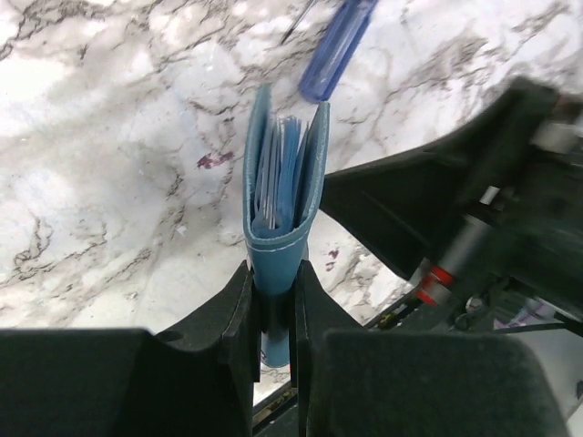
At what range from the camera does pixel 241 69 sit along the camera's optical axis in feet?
0.741

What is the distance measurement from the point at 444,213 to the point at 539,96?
5.9 cm

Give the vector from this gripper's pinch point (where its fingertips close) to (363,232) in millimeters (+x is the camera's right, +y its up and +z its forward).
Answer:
(44, 14, 47)

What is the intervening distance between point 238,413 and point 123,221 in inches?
6.69

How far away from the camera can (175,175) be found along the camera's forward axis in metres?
0.222

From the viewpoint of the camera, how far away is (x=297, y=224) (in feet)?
0.352

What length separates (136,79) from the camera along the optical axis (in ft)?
0.649

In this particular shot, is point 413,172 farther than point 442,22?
No

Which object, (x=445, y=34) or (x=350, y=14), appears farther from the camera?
(x=445, y=34)

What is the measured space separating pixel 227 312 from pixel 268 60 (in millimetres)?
193

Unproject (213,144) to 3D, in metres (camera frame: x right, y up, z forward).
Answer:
(-0.052, 0.051, 0.229)

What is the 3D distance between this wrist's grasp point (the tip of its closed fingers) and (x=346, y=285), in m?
0.188

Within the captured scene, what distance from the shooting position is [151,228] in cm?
22.4

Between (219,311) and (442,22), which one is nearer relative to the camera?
(219,311)

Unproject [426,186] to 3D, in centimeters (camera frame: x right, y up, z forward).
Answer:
(6.2, 1.7, 16.7)

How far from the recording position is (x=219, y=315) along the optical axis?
8.7 centimetres

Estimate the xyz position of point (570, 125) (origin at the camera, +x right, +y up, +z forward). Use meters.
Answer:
(0.096, 0.034, 0.122)

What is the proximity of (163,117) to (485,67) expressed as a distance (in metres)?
0.308

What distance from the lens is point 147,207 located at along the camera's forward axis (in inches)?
8.61

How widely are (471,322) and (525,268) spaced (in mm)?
343

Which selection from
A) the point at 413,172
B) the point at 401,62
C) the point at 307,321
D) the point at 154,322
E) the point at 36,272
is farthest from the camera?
the point at 401,62

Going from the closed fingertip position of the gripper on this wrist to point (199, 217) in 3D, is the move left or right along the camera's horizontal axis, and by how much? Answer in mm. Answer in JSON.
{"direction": "left", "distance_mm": 57}

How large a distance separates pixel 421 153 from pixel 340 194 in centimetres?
5.1

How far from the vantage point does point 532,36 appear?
0.368 meters

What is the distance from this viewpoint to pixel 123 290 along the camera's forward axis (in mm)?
225

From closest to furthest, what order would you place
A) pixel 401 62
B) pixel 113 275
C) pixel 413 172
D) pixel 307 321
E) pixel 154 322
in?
pixel 307 321
pixel 413 172
pixel 113 275
pixel 154 322
pixel 401 62

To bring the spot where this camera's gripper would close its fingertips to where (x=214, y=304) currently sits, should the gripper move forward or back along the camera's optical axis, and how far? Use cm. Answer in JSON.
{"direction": "back", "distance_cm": 5.4}
